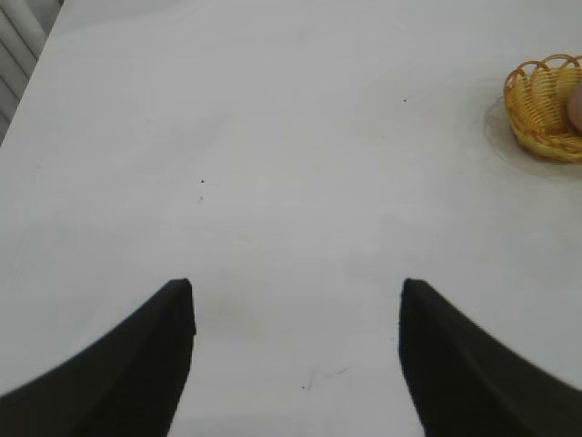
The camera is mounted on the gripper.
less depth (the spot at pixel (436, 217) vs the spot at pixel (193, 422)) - The spot at pixel (193, 422)
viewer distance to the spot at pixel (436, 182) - 42 cm
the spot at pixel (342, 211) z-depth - 40 cm
